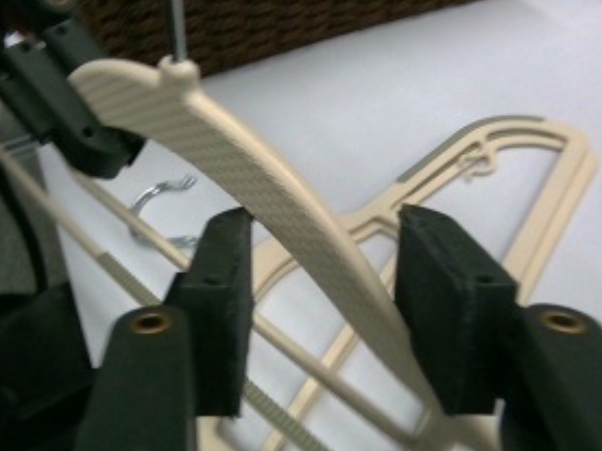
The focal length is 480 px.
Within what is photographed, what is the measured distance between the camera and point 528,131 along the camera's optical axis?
32.1 cm

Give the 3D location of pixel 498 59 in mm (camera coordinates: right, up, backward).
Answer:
(156, 131, -376)

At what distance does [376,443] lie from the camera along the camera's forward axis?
7.97 inches

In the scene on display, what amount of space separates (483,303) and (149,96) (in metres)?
0.08

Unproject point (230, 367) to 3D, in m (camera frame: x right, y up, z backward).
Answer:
(-0.011, -0.022, -0.075)

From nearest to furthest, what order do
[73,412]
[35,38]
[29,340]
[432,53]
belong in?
[73,412], [35,38], [29,340], [432,53]

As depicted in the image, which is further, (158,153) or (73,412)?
(158,153)

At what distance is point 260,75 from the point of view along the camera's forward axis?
36.4 centimetres

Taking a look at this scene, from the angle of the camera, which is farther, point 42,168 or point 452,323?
point 42,168

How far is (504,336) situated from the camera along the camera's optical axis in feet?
0.24

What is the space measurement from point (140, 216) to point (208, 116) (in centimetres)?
19.3

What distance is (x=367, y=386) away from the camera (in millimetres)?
217

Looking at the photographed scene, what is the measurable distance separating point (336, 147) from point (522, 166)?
0.12 m

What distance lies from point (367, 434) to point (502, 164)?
7.53 inches

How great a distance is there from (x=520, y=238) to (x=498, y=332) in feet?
0.69

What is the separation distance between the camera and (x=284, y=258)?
25.3cm

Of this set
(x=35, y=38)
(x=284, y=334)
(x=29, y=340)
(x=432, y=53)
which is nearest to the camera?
(x=35, y=38)

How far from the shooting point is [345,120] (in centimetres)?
33.1

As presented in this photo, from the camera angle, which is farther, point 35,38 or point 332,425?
point 332,425

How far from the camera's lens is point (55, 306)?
0.37 metres

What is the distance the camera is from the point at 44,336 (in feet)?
1.12

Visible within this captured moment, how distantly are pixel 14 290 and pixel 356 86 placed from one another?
97.5 cm

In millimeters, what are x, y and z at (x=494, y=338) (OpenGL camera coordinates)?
(29, -17, -74)
